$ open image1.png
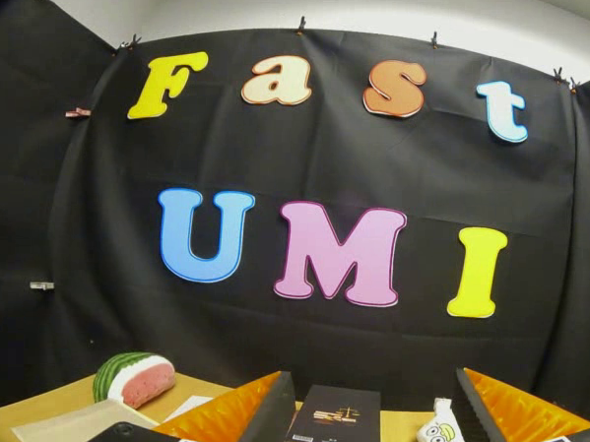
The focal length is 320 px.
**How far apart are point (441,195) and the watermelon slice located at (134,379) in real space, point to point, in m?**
0.982 meters

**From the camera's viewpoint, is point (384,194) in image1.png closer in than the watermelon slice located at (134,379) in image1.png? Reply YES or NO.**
NO

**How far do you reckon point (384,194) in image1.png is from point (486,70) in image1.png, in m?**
0.664 meters

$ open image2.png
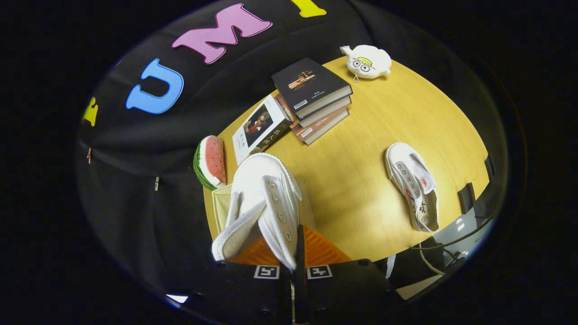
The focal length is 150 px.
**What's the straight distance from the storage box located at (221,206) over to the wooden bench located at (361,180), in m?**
0.355 meters

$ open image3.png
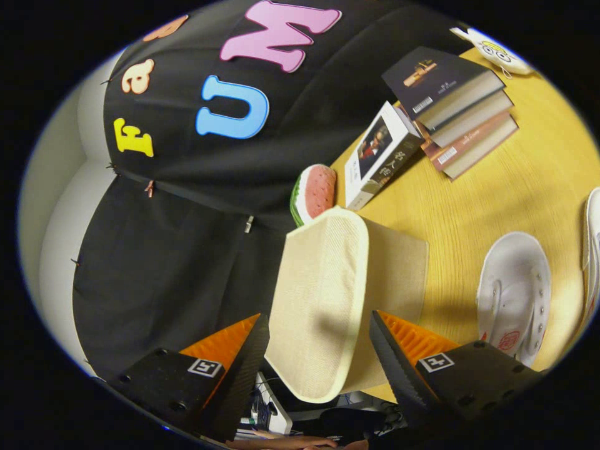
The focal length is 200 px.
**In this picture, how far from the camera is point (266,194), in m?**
1.080 meters

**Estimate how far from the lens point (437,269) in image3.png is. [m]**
0.249 meters

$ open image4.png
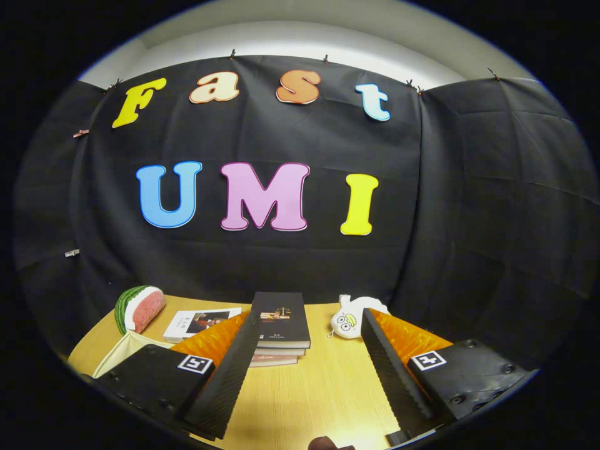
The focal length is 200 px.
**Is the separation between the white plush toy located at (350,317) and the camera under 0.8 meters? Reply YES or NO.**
YES

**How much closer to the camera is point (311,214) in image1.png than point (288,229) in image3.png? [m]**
0.312 meters

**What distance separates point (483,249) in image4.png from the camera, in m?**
0.603 meters

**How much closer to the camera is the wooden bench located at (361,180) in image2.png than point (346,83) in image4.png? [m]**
0.406 meters

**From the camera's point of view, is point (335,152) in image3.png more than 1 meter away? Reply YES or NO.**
NO

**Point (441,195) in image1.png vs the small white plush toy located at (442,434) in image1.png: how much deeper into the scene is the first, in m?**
0.410 meters

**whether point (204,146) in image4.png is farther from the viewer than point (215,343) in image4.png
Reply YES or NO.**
YES

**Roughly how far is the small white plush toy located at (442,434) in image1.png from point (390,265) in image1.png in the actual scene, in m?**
0.533 meters

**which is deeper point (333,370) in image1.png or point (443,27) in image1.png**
point (443,27) in image1.png

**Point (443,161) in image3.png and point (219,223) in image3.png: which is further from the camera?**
point (219,223) in image3.png

